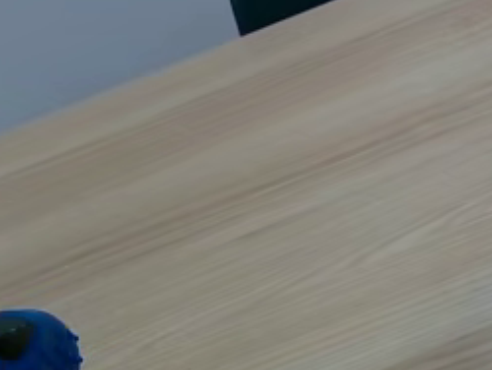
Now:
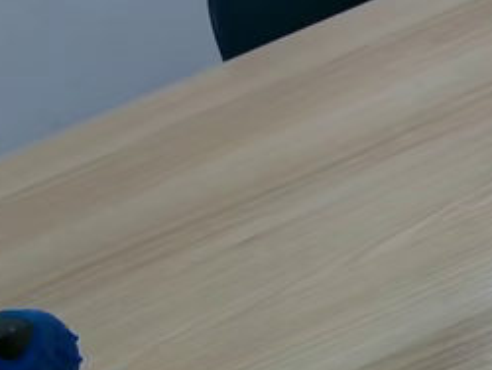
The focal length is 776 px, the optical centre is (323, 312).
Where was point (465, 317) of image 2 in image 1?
[469, 332]
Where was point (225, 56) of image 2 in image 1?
[242, 30]
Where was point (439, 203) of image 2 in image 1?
[451, 204]
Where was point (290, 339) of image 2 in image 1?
[287, 344]
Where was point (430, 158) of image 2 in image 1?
[445, 153]
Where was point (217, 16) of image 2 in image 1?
out of view
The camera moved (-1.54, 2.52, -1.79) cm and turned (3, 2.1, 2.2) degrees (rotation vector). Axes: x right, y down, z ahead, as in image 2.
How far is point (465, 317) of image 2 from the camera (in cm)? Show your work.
In image 1: (469, 332)
Lens distortion: small
With the camera's turn undone = (469, 332) rotated by (-3, -2.1, -2.2) degrees = (442, 367)
Parallax in y = 367 - 317 = 50 px
Pixels from centre = 367 - 312 = 55 px
Depth = (focal length * move down - pixels from centre * move ahead) / parallax = (776 * 2.52 - 55 * (-1.79)) / 50 = (1955.52 - (-98.45)) / 50 = 2053.97 / 50 = 41.1 cm
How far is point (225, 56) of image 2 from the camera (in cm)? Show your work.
In image 1: (242, 30)
Lens distortion: small
With the camera's turn undone = (242, 30) rotated by (-3, -2.1, -2.2) degrees = (205, 78)
Parallax in y = 78 - 56 = 22 px
Pixels from centre = 78 - 312 = -234 px
Depth = (focal length * move down - pixels from centre * move ahead) / parallax = (776 * 2.52 - (-234) * (-1.79)) / 22 = (1955.52 - 418.86) / 22 = 1536.66 / 22 = 69.8 cm
